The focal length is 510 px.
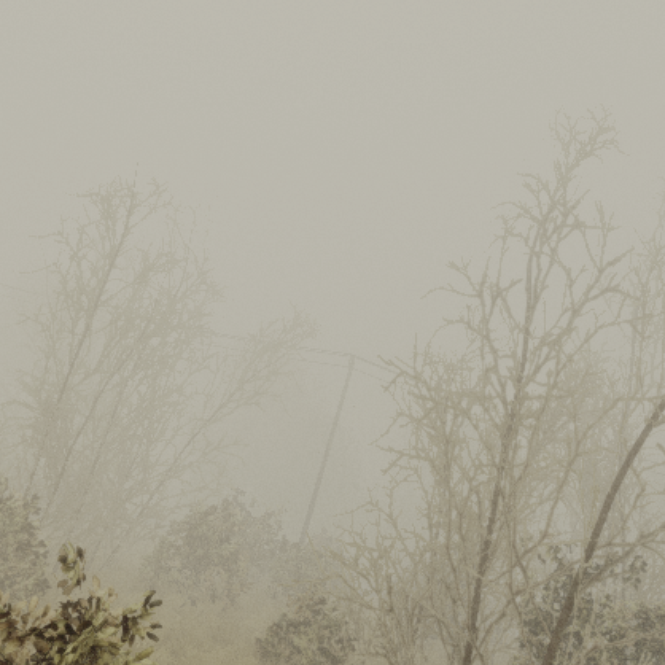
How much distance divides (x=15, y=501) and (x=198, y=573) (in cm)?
737

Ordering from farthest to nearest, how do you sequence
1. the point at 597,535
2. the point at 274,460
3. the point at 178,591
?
the point at 274,460
the point at 178,591
the point at 597,535

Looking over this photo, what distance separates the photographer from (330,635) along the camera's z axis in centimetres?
1159

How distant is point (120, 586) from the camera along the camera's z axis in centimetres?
1580

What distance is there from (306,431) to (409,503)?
1163cm

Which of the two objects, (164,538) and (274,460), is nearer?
(164,538)

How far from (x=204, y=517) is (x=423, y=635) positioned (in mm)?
9919

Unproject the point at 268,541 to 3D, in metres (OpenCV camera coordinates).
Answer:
(-2.67, 8.94, 21.44)

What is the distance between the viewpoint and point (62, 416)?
527 inches

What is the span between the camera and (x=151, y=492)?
1484 cm

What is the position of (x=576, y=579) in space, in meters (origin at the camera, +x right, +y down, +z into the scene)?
(3.17, 3.24, 6.44)

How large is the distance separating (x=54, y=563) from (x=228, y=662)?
7.66m

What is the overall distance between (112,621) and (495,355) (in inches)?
239

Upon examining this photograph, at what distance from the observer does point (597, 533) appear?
259 inches

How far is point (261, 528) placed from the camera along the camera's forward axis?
22.4 metres

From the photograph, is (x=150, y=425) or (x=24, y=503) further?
(x=150, y=425)

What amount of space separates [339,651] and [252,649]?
2.33 m

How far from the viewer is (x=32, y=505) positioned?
11116 millimetres

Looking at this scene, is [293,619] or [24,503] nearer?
[24,503]

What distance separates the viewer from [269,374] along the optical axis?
1959 centimetres

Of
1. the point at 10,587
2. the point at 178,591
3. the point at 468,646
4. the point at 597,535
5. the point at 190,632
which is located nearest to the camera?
the point at 597,535
